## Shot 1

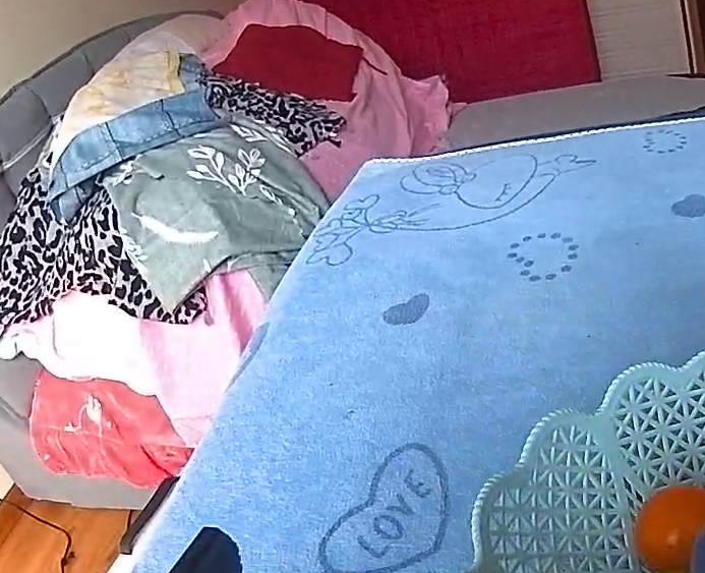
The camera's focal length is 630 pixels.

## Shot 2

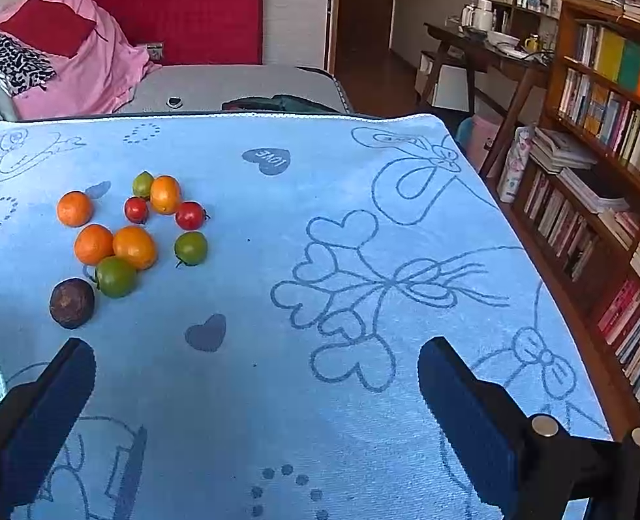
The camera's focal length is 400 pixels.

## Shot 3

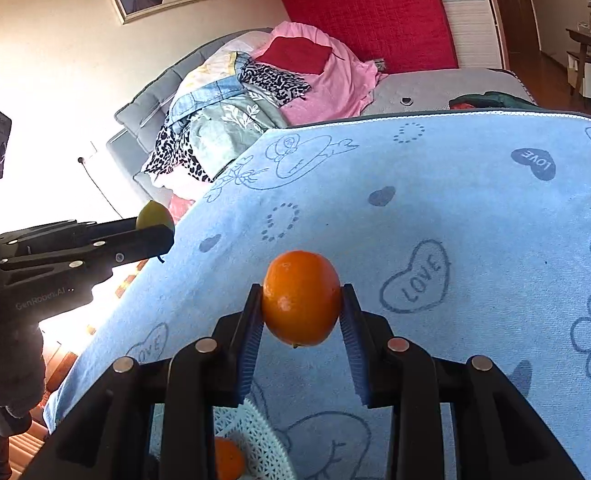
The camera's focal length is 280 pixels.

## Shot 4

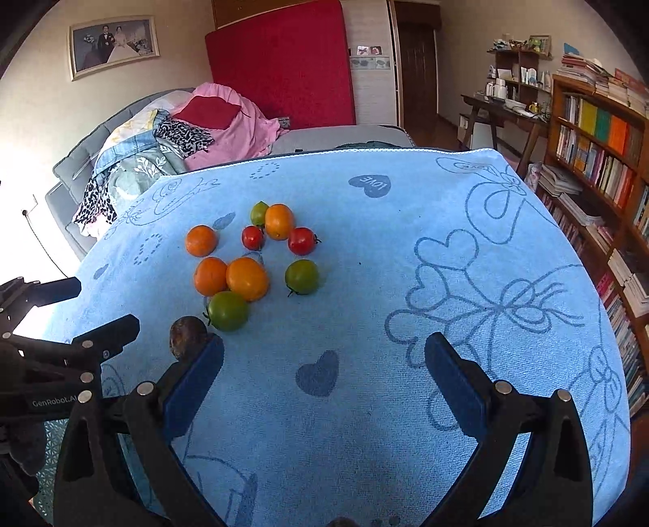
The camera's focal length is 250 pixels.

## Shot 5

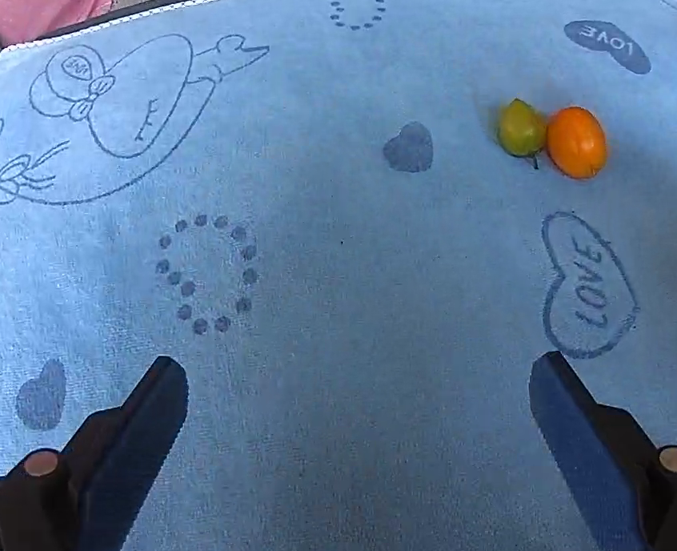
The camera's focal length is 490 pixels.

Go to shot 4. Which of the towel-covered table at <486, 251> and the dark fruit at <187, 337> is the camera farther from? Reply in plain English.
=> Of the two, the towel-covered table at <486, 251> and the dark fruit at <187, 337>, the farther is the towel-covered table.
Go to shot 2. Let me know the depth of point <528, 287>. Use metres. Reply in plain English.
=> In camera coordinates, point <528, 287> has a depth of 0.37 m.
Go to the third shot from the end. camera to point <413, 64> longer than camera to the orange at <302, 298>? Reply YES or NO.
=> YES
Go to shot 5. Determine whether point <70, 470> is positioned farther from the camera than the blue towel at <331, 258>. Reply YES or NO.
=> NO
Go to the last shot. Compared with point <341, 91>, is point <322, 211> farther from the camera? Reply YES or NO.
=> NO
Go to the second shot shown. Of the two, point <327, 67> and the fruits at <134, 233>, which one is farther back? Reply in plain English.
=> As for point <327, 67> and the fruits at <134, 233>, the farther away is point <327, 67>.
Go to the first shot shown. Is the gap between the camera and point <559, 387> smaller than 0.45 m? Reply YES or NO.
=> YES
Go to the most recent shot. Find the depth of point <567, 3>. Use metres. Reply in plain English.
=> The distance between the camera and point <567, 3> comes out to 0.36 m.
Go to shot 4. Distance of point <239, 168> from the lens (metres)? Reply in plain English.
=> The z-distance from the camera to point <239, 168> is 0.47 m.
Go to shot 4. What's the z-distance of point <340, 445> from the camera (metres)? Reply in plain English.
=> The distance between the lens and point <340, 445> is 0.13 m.
